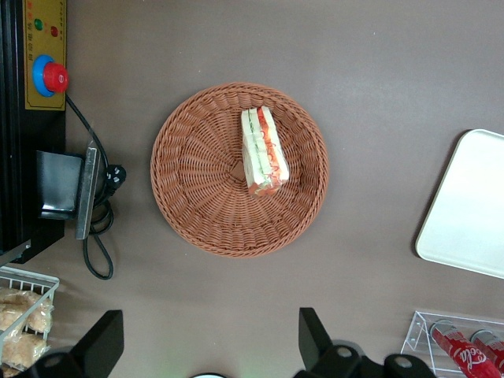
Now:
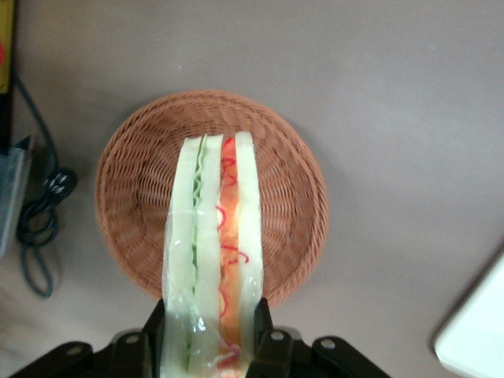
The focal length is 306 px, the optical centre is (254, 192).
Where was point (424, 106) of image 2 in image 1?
[377, 75]
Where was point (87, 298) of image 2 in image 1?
[143, 273]
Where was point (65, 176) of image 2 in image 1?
[118, 170]
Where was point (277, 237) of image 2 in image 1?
[292, 188]
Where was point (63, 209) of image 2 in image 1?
[115, 200]
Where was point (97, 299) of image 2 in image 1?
[151, 272]
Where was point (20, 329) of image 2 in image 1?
[86, 314]
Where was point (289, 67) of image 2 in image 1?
[280, 60]
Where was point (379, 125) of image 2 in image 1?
[350, 92]
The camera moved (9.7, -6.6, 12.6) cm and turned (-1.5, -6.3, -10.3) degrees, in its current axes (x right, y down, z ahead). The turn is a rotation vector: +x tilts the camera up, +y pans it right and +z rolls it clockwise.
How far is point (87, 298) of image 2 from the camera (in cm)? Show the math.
Same point in image 1: (143, 273)
Lens distortion: small
Corrected for the turn = (143, 273) rotated by (1.5, 6.3, 10.3) degrees = (169, 245)
Parallax in x = 169 − 87 = 82 px
Pixels from centre = 169 − 254 = -85 px
Depth = (focal length × move right − pixels from centre × move ahead) ÷ parallax = (306 × 9.7 − (-85) × 12.6) ÷ 82 = (2968.2 − (-1071)) ÷ 82 = 4039.2 ÷ 82 = 49.3 cm
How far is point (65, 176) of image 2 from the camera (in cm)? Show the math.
Same point in image 1: (118, 170)
Lens distortion: small
Corrected for the turn = (118, 170) rotated by (1.5, 6.3, 10.3) degrees = (163, 143)
Parallax in x = 163 − 65 = 98 px
Pixels from centre = 163 − 254 = -91 px
Depth = (focal length × move right − pixels from centre × move ahead) ÷ parallax = (306 × 9.7 − (-91) × 12.6) ÷ 98 = (2968.2 − (-1146.6)) ÷ 98 = 4114.8 ÷ 98 = 42.0 cm
